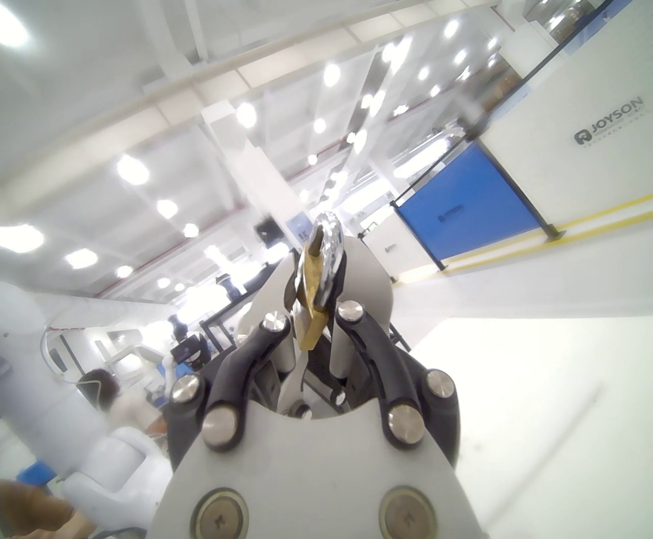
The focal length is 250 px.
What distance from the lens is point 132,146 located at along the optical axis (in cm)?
242.9

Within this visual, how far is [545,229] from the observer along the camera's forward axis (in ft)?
6.35

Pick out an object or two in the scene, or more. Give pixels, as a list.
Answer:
- silver shackle (328, 244)

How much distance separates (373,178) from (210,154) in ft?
13.74

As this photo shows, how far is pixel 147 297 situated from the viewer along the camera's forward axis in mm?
5815

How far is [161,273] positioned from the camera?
5.39 m

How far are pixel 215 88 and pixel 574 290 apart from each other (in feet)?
12.06

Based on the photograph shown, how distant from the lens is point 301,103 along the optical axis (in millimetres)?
3805

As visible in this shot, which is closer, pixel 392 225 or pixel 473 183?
pixel 473 183

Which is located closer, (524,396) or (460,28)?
(524,396)

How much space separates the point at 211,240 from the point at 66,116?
3.34m

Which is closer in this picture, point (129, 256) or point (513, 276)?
point (513, 276)

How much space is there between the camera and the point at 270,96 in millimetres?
3334

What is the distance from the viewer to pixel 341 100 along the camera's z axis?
4.27 metres

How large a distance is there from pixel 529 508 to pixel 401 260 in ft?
11.08

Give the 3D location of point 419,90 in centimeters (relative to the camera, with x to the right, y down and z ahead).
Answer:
(203.5, -354.0, 503.2)

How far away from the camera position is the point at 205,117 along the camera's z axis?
2.59 metres

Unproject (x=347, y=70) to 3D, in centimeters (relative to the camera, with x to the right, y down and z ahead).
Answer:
(38.8, -298.7, 379.4)
